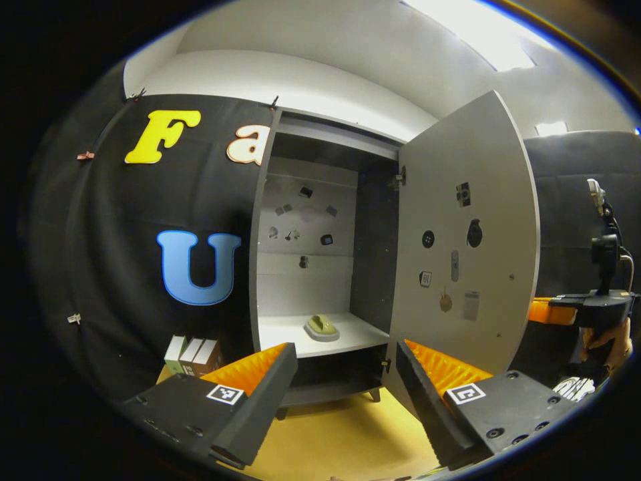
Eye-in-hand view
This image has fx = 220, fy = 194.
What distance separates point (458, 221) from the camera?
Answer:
roughly 35.8 cm
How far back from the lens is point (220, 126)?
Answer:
roughly 74.7 cm
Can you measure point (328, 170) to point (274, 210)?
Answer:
roughly 27.6 cm
